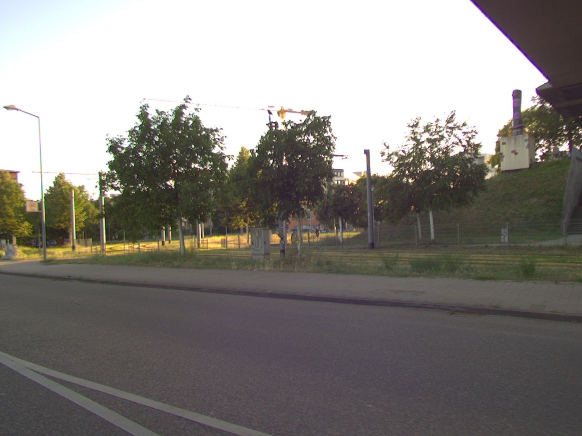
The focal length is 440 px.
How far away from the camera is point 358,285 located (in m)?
11.6

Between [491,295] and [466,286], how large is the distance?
139cm

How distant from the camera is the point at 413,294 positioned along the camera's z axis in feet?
32.1

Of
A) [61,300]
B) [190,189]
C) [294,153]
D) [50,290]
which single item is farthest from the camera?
[190,189]

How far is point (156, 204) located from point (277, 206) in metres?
7.06

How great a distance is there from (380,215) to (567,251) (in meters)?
23.0

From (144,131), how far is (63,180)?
57.5 metres

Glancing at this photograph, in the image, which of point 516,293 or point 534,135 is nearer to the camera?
point 516,293

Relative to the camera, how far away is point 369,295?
9.92 meters

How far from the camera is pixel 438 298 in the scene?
8.97m

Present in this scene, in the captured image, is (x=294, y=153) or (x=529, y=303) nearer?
(x=529, y=303)

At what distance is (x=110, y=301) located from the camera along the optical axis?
10854mm

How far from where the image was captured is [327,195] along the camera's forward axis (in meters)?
17.6

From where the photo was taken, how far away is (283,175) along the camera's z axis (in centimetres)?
1603

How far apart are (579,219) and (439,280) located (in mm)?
27503

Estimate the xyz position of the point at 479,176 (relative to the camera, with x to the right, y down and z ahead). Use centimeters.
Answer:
(1107, -239, 2538)

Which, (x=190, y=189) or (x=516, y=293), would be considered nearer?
(x=516, y=293)

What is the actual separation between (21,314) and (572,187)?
121 feet

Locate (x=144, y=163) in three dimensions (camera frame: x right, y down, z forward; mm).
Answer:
(-6831, -2469, 20804)

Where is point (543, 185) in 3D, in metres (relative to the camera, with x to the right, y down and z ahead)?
(20.57, -2.59, 35.15)

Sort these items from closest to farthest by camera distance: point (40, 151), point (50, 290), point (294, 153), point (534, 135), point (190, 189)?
1. point (50, 290)
2. point (294, 153)
3. point (190, 189)
4. point (40, 151)
5. point (534, 135)

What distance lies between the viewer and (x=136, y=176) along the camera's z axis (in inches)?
872

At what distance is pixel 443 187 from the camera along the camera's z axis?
26288mm
